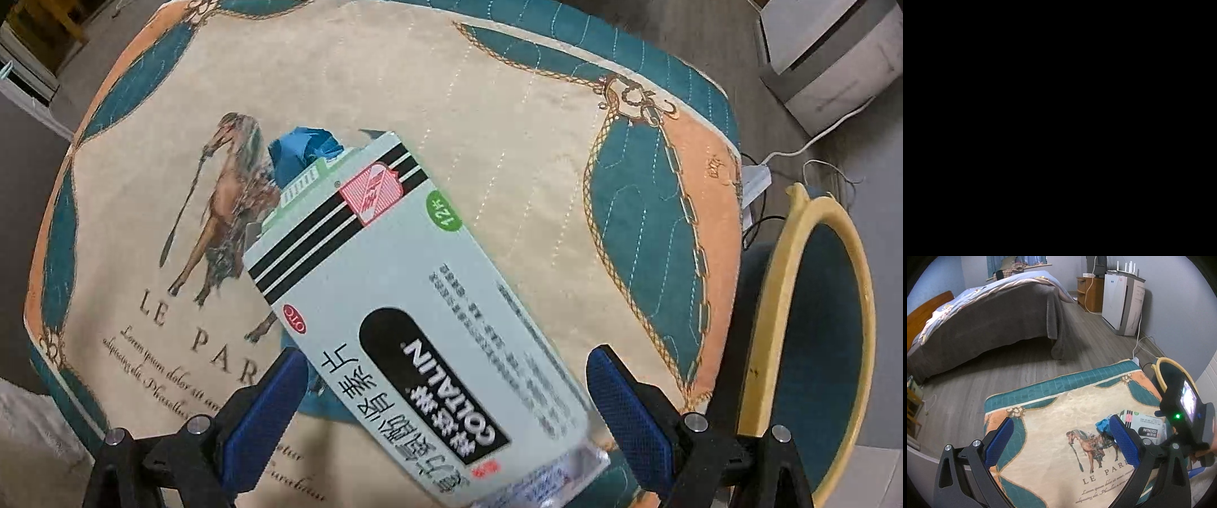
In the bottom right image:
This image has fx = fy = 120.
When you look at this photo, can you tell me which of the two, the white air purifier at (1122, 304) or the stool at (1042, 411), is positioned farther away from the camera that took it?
The white air purifier
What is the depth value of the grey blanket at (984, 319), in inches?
20.7 in
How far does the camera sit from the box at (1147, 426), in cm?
20.5 cm
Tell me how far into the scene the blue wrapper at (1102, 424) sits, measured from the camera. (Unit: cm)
24.4 cm
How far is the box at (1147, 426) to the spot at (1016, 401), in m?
0.328 m
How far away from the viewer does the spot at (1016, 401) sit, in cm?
29.5 cm
